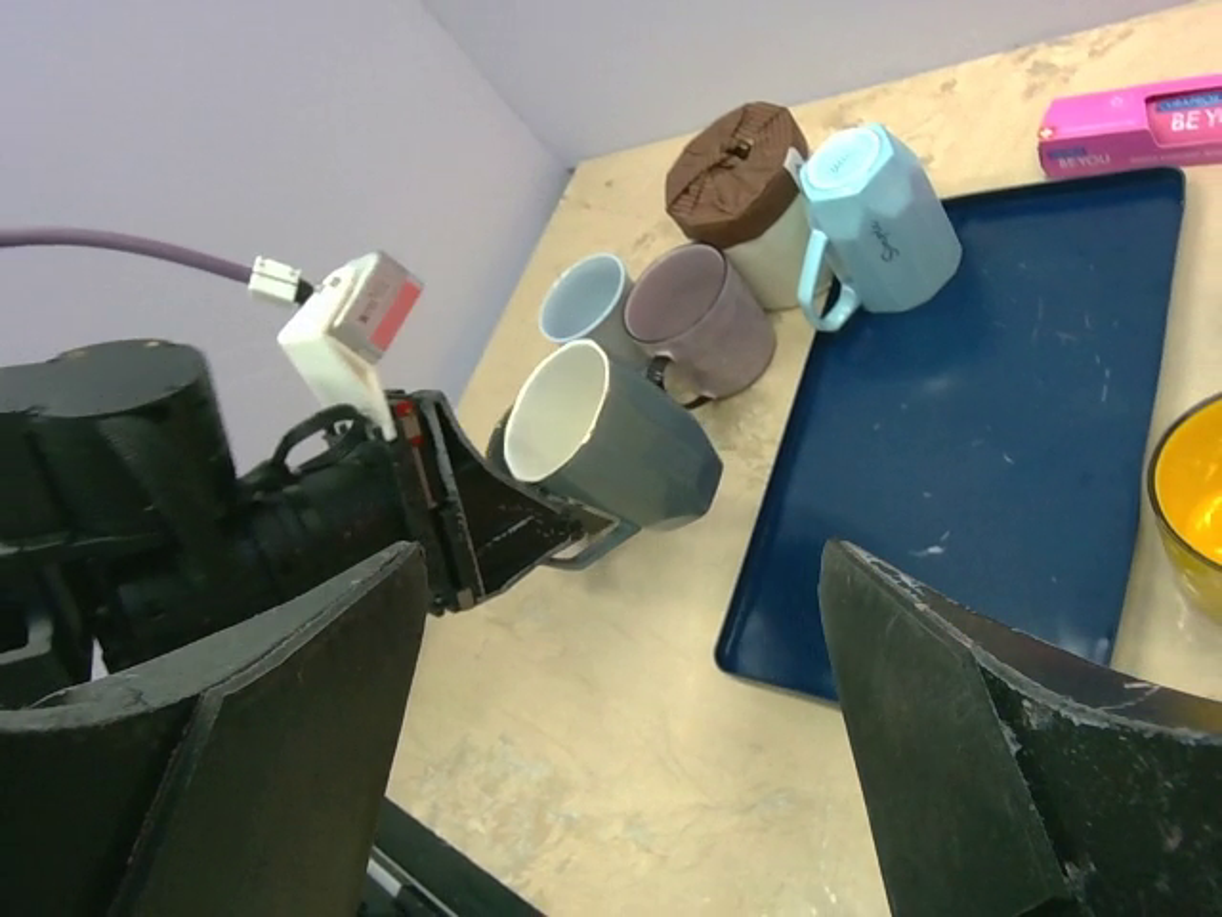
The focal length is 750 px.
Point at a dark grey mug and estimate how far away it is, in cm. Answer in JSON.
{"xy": [596, 434], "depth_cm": 37.2}
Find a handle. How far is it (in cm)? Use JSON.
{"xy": [816, 249], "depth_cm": 49.3}
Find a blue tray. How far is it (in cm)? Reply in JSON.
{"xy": [965, 438], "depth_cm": 45.4}
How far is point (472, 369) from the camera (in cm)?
85.9
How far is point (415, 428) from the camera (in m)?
0.313
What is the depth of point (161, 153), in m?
0.616
